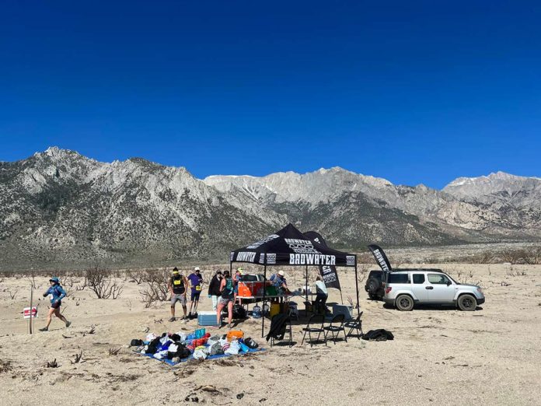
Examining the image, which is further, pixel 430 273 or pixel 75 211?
pixel 75 211

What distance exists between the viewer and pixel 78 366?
30.2ft

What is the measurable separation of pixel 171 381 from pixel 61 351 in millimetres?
4169

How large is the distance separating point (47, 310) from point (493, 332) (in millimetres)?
18537

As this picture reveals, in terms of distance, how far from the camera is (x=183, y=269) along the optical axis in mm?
44156

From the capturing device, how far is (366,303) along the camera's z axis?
62.5 feet

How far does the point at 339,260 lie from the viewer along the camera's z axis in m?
13.6

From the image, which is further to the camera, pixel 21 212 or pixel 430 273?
pixel 21 212

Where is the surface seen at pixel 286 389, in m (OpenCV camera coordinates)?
(0.30, 3.51, 7.82)

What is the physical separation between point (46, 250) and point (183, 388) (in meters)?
65.1

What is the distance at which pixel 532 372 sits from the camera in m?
8.52

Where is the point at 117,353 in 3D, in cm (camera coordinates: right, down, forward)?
(-378, 372, 1027)

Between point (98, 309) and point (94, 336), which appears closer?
point (94, 336)

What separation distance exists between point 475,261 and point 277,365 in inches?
1664

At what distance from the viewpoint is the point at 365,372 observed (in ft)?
28.7

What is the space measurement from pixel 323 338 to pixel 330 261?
7.97 ft

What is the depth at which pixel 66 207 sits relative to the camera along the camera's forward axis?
7569 cm

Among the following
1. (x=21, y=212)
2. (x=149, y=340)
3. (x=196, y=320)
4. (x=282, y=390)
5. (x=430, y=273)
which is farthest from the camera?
(x=21, y=212)

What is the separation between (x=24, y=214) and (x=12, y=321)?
207 ft

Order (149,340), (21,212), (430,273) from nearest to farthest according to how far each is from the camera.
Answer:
(149,340) < (430,273) < (21,212)

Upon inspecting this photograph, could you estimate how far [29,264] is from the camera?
57.7m

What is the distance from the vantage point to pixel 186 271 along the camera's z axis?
39.0 meters

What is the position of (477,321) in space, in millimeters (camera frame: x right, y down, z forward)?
(7209, 4125, 14430)
